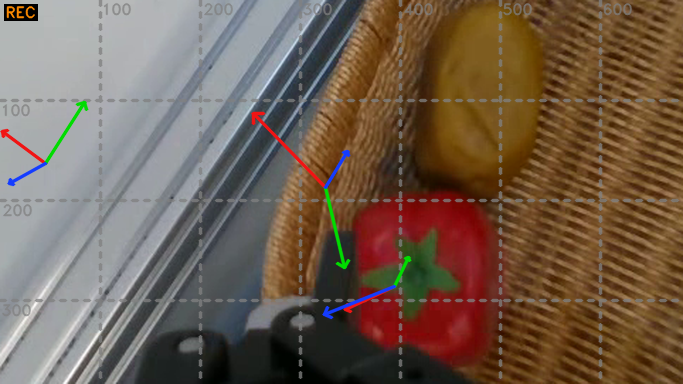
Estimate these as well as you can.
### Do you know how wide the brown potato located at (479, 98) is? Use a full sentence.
The estimated width of the brown potato located at (479, 98) is 0.054 m.

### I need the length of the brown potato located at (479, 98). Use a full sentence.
The estimate for the length of the brown potato located at (479, 98) is 0.090 m.

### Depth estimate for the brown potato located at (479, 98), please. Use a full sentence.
Along the camera's viewing axis, the brown potato located at (479, 98) is 0.373 m out.

